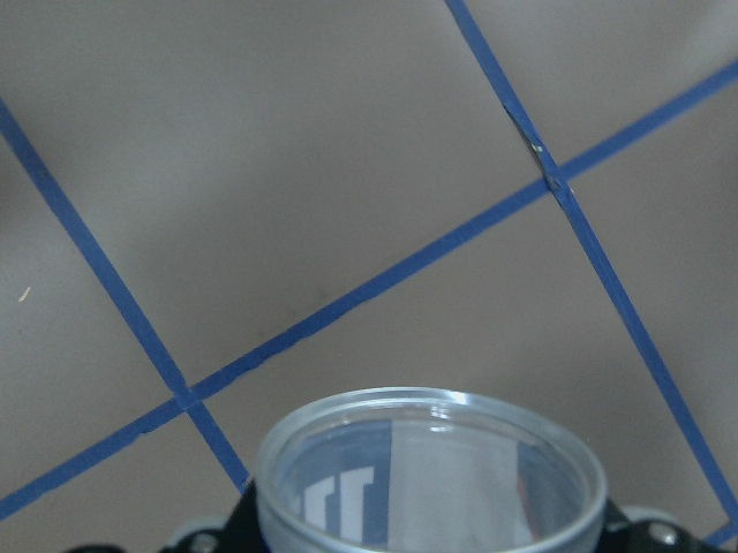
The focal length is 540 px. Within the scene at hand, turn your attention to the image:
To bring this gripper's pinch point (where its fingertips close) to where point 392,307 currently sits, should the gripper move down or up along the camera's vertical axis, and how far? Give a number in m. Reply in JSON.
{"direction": "up", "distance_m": 0.042}

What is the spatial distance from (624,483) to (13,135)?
395mm

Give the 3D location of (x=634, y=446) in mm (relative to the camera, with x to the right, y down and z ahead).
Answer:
(159, 101, 322)

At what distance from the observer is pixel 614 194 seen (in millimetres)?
313

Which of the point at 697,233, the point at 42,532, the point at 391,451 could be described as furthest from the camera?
the point at 697,233

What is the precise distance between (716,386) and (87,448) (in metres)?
0.367

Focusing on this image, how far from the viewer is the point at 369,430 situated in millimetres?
224

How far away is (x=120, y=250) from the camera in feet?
0.932

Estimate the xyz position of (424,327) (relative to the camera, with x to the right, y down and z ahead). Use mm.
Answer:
(31, 28, 304)

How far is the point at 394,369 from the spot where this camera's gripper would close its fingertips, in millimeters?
143

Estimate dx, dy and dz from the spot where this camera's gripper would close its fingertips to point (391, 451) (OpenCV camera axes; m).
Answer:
(-0.004, 0.014, 0.061)

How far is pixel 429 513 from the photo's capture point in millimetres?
206

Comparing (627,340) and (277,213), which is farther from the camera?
(627,340)

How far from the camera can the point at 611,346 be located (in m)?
0.317

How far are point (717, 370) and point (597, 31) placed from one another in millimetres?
215

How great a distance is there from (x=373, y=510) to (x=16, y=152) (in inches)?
9.88

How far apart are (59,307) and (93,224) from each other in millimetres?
48

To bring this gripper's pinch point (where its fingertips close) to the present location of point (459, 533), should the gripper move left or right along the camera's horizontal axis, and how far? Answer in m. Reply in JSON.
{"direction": "right", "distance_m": 0.021}

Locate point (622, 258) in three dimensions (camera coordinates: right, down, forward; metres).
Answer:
(0.148, -0.012, 0.315)

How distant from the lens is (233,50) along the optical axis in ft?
0.936

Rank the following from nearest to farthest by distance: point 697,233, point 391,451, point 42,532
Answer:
point 391,451, point 42,532, point 697,233

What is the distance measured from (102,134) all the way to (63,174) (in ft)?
0.095

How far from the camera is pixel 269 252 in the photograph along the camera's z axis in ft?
0.961

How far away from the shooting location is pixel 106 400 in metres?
0.287

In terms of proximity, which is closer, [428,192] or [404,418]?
[404,418]

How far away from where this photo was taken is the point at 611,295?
1.036 feet

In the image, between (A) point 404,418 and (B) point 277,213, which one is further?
(B) point 277,213
